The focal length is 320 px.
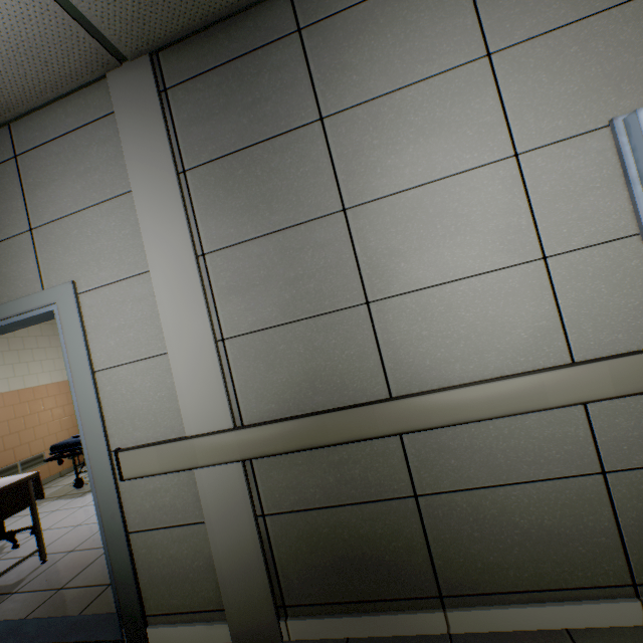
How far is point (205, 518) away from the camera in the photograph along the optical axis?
1.77m

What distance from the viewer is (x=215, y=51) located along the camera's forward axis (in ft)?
5.80

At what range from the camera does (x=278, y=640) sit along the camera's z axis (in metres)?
1.69

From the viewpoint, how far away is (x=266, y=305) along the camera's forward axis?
172cm

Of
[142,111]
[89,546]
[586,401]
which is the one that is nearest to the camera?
[586,401]

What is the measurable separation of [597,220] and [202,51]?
85.7 inches

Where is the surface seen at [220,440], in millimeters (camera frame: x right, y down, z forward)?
(-543, 640, 1728)

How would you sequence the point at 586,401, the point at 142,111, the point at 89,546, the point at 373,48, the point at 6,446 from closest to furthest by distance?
the point at 586,401 < the point at 373,48 < the point at 142,111 < the point at 89,546 < the point at 6,446

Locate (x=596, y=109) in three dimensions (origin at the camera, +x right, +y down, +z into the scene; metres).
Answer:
(1.20, -0.93, 1.40)

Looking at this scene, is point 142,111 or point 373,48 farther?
point 142,111

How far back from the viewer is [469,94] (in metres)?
1.51

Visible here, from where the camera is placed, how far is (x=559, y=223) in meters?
1.43

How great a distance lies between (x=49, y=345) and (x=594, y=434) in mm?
8712

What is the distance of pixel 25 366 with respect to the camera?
6.21m

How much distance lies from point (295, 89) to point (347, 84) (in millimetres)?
269

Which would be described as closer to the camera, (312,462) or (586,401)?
(586,401)

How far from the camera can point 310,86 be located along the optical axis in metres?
1.66

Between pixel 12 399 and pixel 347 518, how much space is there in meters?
7.17

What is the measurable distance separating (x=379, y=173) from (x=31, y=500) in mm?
4267

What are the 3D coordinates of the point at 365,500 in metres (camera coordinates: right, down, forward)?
(0.22, 0.91, 1.62)

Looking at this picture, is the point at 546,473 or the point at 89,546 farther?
the point at 89,546

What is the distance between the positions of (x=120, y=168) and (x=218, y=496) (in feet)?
6.47

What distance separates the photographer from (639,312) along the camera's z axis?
4.51 feet
